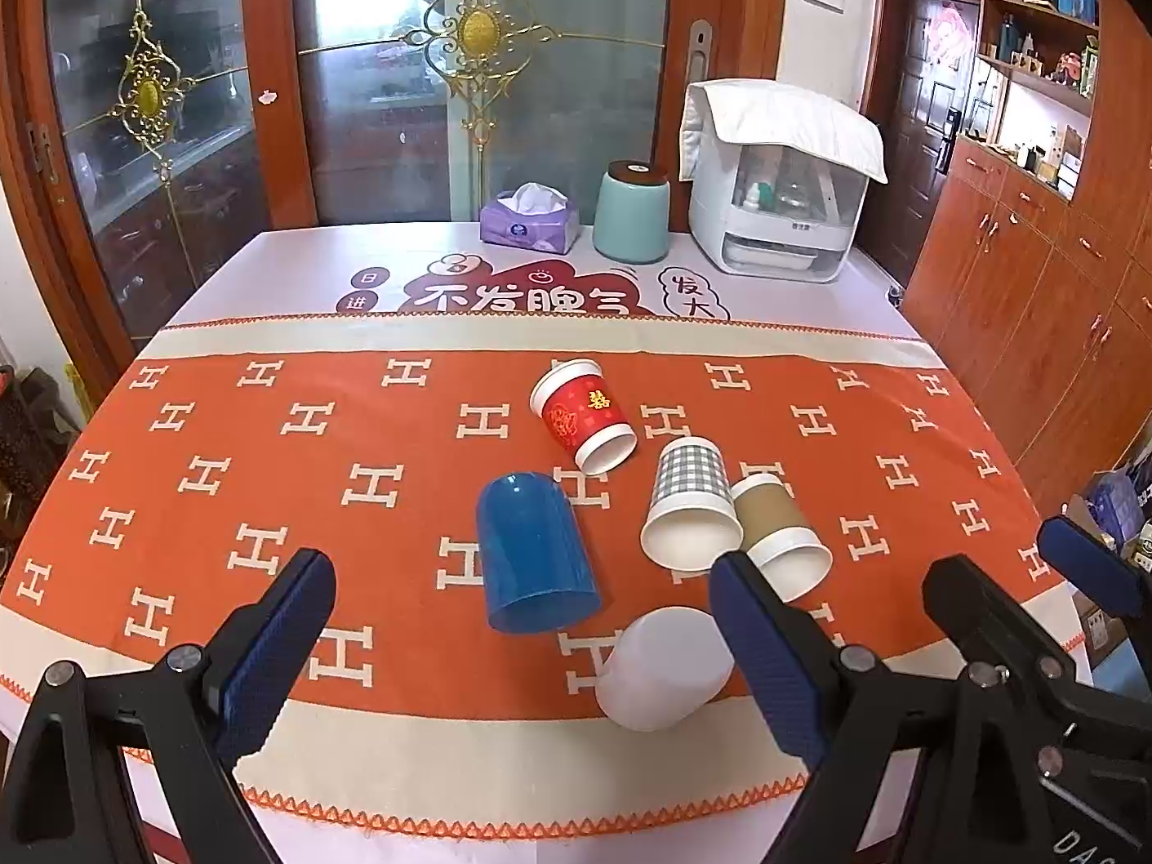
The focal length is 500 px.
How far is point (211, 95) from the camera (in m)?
0.683
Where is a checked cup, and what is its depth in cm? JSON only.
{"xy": [689, 505], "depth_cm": 32.8}
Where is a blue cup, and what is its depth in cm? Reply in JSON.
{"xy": [534, 554], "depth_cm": 31.1}
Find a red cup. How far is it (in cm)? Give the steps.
Position in the image: (585, 415)
Endpoints: (550, 369), (623, 462)
Apparent size = sqrt((623 - 550)^2 + (462 - 369)^2) = 118 px
Physical size ≈ 10.3 cm
Depth = focal length * physical size / apparent size = 500 * 10.3 / 118 = 43.6 cm
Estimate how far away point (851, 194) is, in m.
0.622
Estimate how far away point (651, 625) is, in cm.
24.2
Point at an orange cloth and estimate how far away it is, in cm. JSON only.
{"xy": [210, 468], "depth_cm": 42.1}
